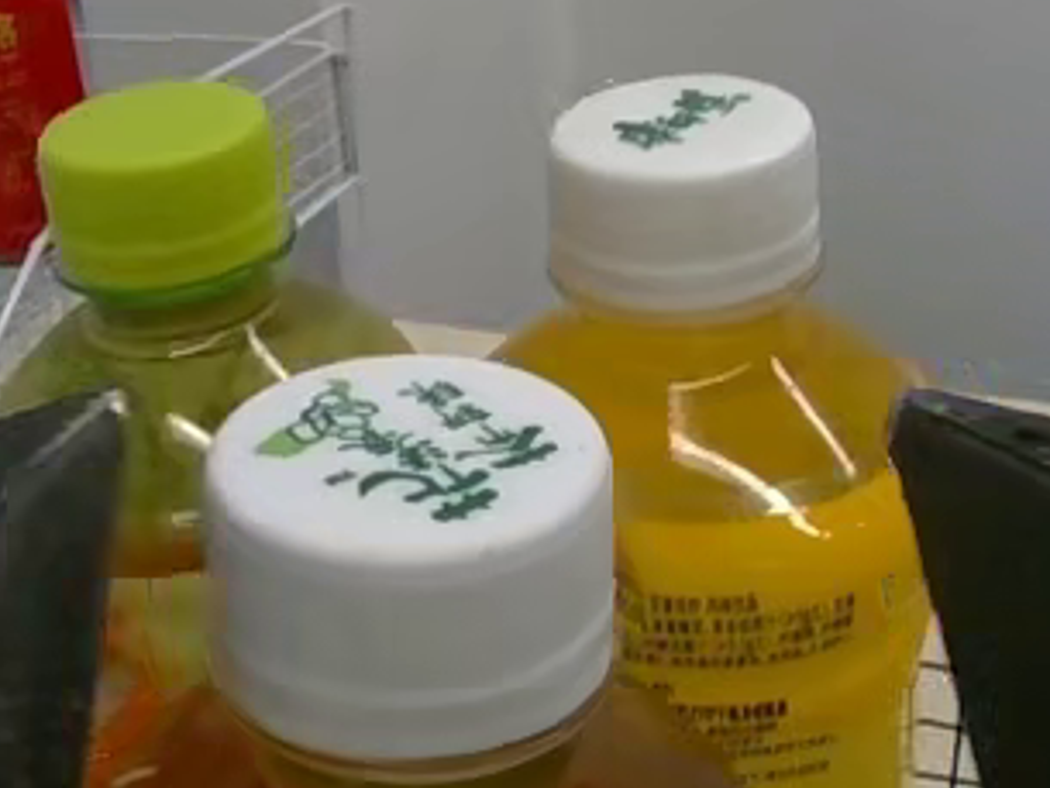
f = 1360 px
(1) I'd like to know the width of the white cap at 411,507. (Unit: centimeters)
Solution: approximately 2.9cm
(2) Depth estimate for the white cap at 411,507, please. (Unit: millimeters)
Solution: approximately 94mm
